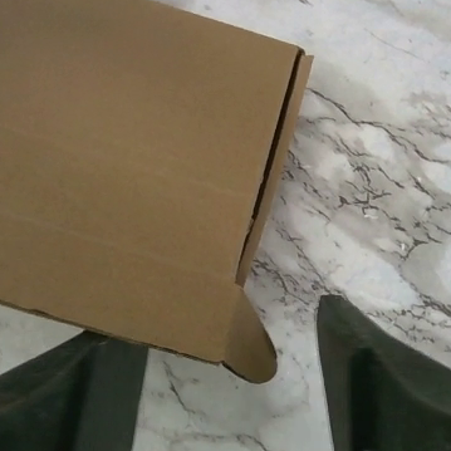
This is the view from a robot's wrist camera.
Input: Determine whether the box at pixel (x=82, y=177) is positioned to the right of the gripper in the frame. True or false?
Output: False
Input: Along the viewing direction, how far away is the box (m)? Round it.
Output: 0.15
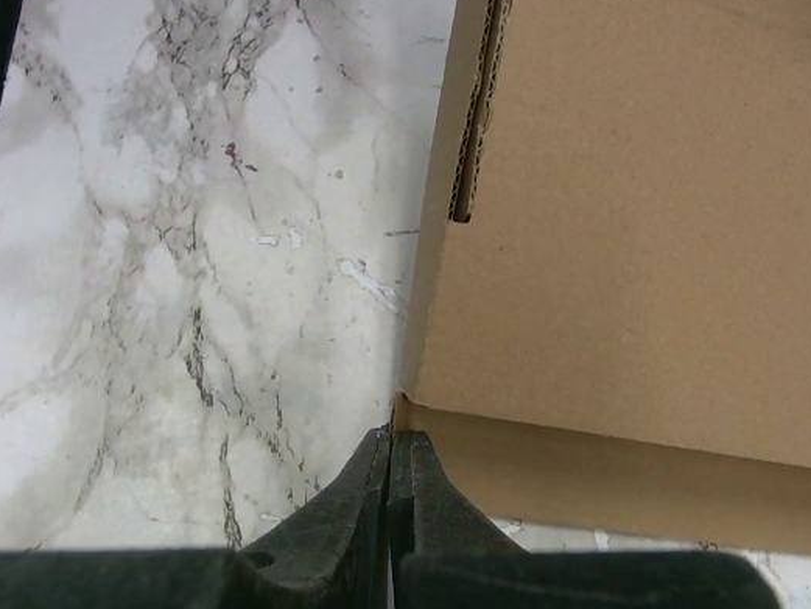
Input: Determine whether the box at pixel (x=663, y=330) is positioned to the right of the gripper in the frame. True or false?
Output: True
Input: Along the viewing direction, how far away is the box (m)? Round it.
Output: 0.13
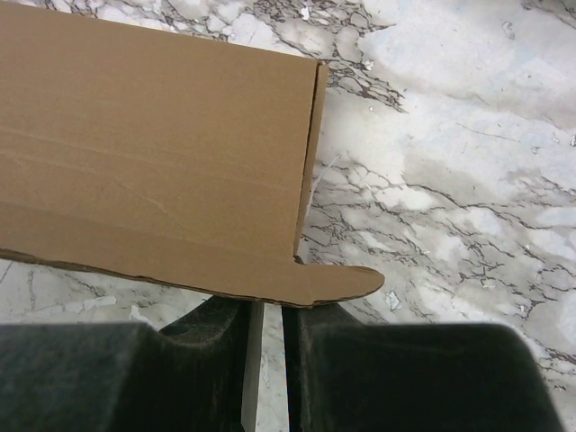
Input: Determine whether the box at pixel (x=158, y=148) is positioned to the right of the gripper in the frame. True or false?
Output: False
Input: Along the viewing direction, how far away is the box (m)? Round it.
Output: 0.14
